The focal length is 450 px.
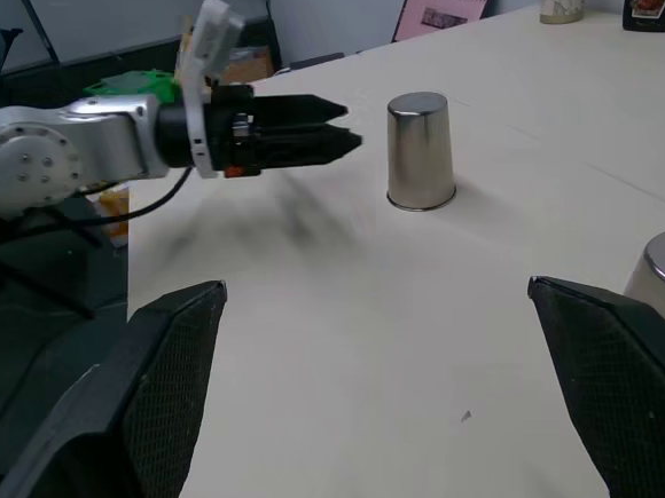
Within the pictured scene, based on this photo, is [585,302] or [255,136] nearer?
[585,302]

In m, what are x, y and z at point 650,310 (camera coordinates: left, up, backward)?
(-0.054, -0.010, -0.075)

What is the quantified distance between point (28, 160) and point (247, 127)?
14.9 cm

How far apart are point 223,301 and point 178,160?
0.918 feet

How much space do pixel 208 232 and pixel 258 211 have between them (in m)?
0.050

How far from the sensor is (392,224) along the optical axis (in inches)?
14.36

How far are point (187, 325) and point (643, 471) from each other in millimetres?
75

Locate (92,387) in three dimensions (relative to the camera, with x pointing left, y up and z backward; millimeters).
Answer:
(33, -19, -61)

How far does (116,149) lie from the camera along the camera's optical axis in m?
0.331

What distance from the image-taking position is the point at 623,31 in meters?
0.682

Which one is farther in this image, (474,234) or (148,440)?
(474,234)

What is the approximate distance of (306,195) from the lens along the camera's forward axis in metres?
0.423

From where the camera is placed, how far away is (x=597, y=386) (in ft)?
0.251

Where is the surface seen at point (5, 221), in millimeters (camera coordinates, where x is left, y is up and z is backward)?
(233, 20, -315)

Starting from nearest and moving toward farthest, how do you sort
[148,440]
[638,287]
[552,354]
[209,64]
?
[148,440], [552,354], [638,287], [209,64]

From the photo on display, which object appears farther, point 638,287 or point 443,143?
point 443,143

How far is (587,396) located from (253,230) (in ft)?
1.083

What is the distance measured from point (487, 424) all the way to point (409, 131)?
22.3cm

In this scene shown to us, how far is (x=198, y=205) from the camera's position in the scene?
0.437 metres

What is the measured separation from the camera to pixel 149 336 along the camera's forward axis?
70 millimetres

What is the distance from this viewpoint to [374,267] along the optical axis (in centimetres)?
32.7

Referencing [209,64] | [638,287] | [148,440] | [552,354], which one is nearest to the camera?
[148,440]

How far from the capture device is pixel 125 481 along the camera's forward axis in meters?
0.058
